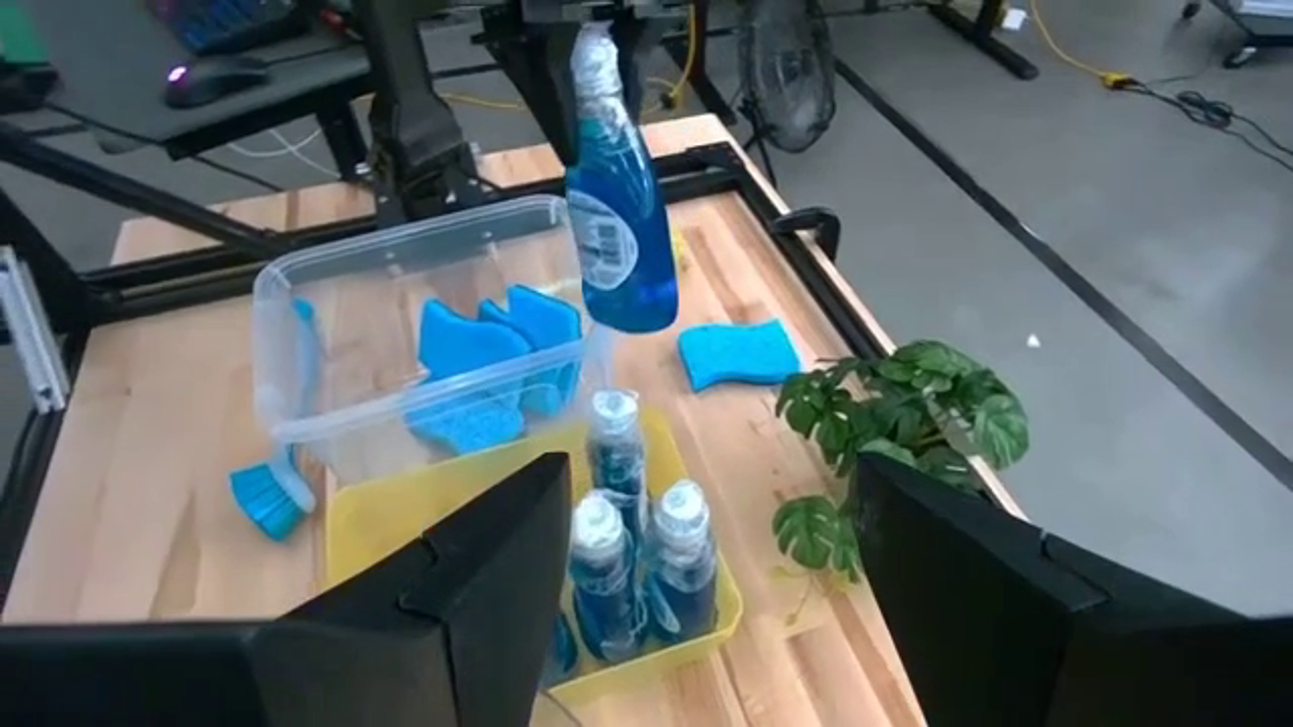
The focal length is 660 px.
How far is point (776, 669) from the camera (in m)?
0.45
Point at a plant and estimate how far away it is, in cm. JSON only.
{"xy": [936, 412], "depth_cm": 46.7}
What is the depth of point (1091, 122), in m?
2.52
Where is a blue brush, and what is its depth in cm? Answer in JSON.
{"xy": [271, 487], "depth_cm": 51.6}
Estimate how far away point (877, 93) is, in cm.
267.7
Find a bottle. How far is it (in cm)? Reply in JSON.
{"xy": [613, 188], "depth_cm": 35.6}
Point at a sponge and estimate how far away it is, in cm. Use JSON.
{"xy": [730, 352], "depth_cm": 62.0}
